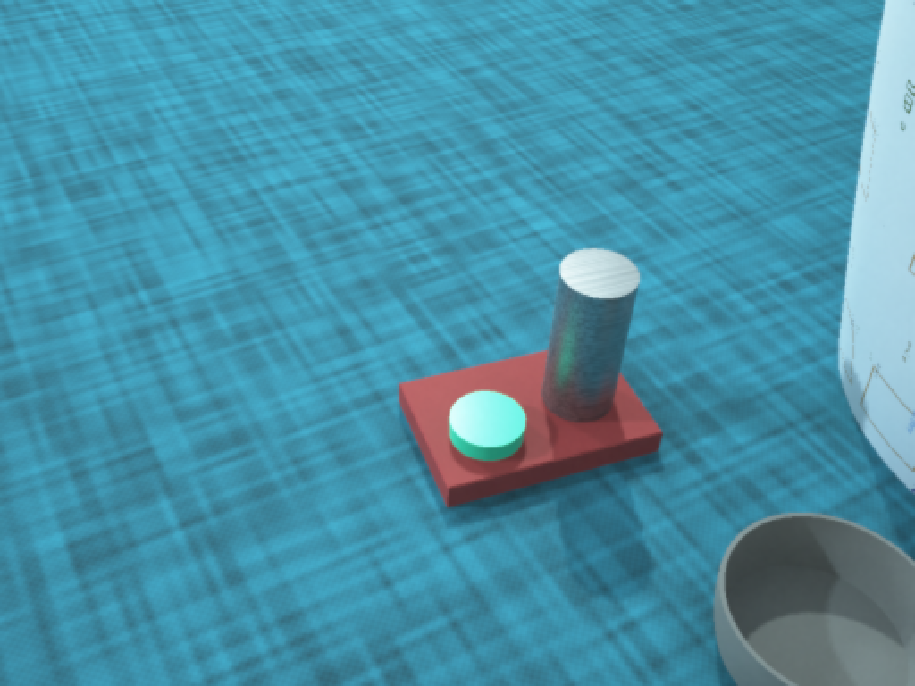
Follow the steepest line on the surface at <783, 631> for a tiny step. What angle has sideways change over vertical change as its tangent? 90°.
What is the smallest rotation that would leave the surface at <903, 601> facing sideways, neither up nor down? 11°.
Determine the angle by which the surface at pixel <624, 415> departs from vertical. 90°.
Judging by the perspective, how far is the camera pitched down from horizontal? 42°.
